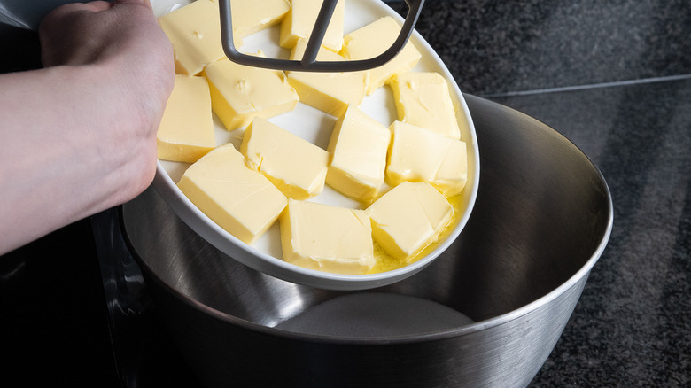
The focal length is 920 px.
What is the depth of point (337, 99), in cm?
49.9
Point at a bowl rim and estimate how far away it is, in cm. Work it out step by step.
Location: (402, 338)
Edges: (165, 289), (601, 253)
Size in the image = sqrt((601 - 165)^2 + (289 - 253)^2) = 437 px
True size: about 18.7 cm
Distance from the camera = focal length * true size / size in the image = 920 * 18.7 / 437 = 39.4 cm
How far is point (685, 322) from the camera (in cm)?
57.6
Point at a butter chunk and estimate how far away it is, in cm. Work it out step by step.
Location: (233, 193)
Edges: (193, 164), (273, 223)
Size in the image = sqrt((273 - 193)^2 + (223 - 164)^2) = 99 px
True size: about 4.8 cm
Distance from the camera = focal length * true size / size in the image = 920 * 4.8 / 99 = 44.6 cm
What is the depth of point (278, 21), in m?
0.519
